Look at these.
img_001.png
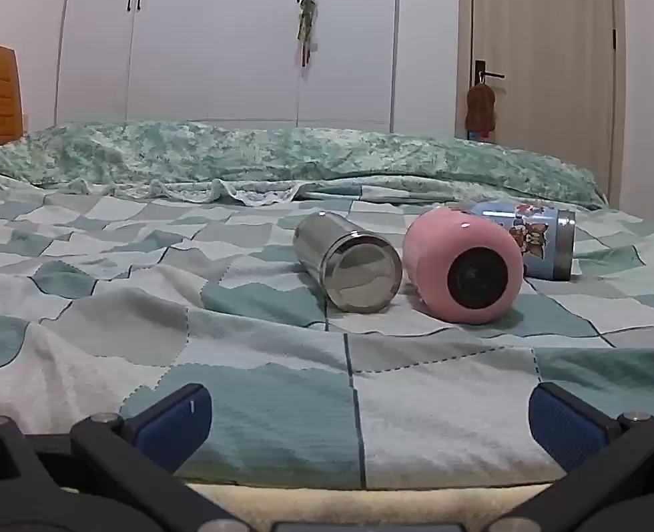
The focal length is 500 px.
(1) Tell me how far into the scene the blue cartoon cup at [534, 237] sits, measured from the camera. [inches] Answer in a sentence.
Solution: That's 18.0 in.
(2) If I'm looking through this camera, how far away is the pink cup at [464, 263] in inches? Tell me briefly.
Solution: Approximately 13.2 in.
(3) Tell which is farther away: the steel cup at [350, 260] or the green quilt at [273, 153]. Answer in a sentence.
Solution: The green quilt is the more distant one.
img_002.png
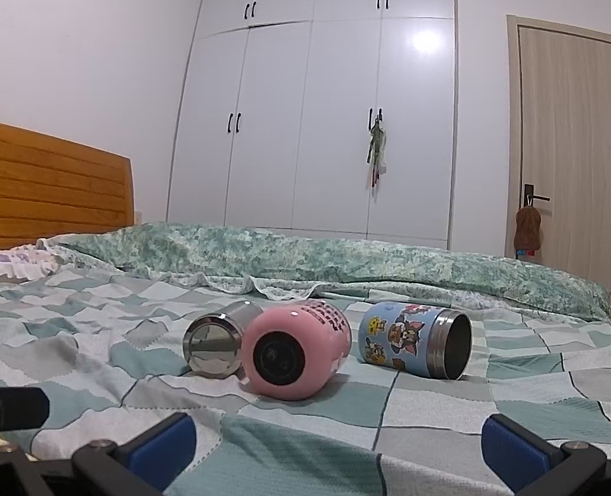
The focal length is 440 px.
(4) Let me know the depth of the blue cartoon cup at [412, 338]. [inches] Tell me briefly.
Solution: Depth: 17.0 in.
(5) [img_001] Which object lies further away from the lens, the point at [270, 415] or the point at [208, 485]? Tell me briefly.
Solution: Looks like the point at [270, 415].
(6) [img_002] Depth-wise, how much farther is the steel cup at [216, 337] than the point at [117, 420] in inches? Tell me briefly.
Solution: Estimated 5.7 in.
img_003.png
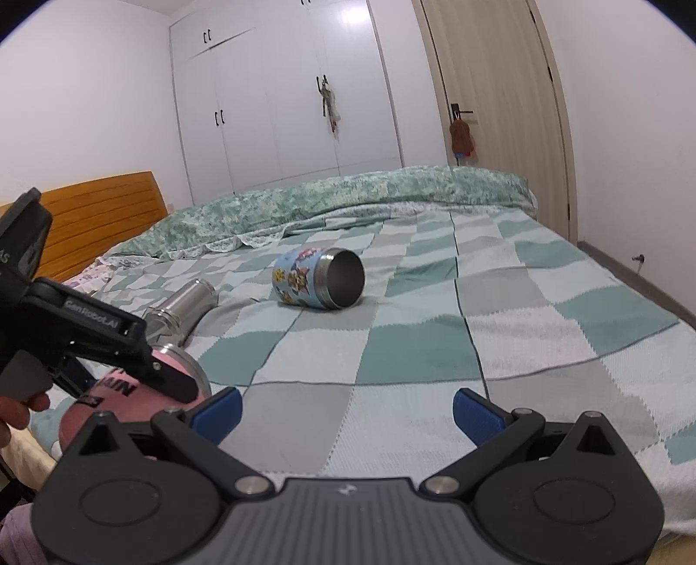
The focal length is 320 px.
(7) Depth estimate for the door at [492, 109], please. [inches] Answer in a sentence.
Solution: Its depth is about 64.1 in.
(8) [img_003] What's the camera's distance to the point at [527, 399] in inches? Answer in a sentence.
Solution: Its depth is about 7.3 in.
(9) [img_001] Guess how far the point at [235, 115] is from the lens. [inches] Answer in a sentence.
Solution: Its depth is about 86.3 in.
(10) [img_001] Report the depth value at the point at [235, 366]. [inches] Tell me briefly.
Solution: Looks like 10.4 in.
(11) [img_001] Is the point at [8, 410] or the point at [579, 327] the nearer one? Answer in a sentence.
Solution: Pretty sure it's the point at [8, 410].
